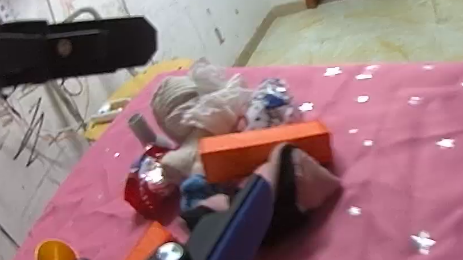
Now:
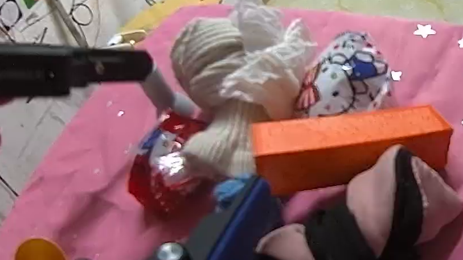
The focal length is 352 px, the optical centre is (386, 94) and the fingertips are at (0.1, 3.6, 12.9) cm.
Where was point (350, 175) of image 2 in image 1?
[257, 164]
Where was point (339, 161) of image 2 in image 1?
[252, 156]
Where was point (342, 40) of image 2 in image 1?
[264, 84]
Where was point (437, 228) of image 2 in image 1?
[319, 198]
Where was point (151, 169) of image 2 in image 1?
[140, 180]
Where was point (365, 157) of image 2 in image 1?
[266, 152]
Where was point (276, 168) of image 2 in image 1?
[215, 163]
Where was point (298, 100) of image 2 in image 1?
[236, 127]
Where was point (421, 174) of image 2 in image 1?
[300, 159]
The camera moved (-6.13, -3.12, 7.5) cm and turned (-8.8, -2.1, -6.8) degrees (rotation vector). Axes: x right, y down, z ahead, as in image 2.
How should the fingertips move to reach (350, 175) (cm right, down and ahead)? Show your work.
In image 1: (257, 164)
Lens distortion: small
With the camera's turn undone = (257, 164) rotated by (8.8, 2.1, 6.8) degrees = (269, 94)
Disparity in x = 269 − 350 = -81 px
Pixels from centre = 269 − 386 = -117 px
Depth = (focal length × move right − pixels from centre × move ahead) ÷ disparity = (352 × (-6.13) − (-117) × 7.5) ÷ (-81) = (-2157.76 − (-877.5)) ÷ (-81) = -1280.26 ÷ (-81) = 15.8 cm
Right of the camera = (x − centre x) × depth ÷ focal length = (350 − 386) × 15.8 ÷ 352 = -1.6 cm
Down from the camera = (y − centre y) × depth ÷ focal length = (175 − 94) × 15.8 ÷ 352 = 3.6 cm
From the fingertips = (right, down, depth) − fingertips = (-1.6, 3.6, 15.8) − (0.1, 3.6, 12.9) = (-1.7, 0.0, 2.9) cm
Between the fingers? no
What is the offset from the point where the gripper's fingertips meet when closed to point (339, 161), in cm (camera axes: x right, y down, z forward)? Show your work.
In image 1: (252, 156)
Lens distortion: significant, but it mostly cancels in the depth
With the camera's turn undone = (252, 156) rotated by (8.8, 2.1, 6.8) degrees = (265, 86)
Disparity in y = 86 − 161 = -75 px
Pixels from centre = 86 − 94 = -8 px
Depth = (focal length × move down − pixels from centre × move ahead) ÷ disparity = (352 × (-3.12) − (-8) × 7.5) ÷ (-75) = (-1098.24 − (-60)) ÷ (-75) = -1038.24 ÷ (-75) = 13.8 cm
Right of the camera = (x − centre x) × depth ÷ focal length = (339 − 386) × 13.8 ÷ 352 = -1.8 cm
Down from the camera = (y − centre y) × depth ÷ focal length = (161 − 94) × 13.8 ÷ 352 = 2.6 cm
From the fingertips = (right, down, depth) − fingertips = (-1.8, 2.6, 13.8) − (0.1, 3.6, 12.9) = (-1.9, -1.0, 0.9) cm
Between the fingers? maybe
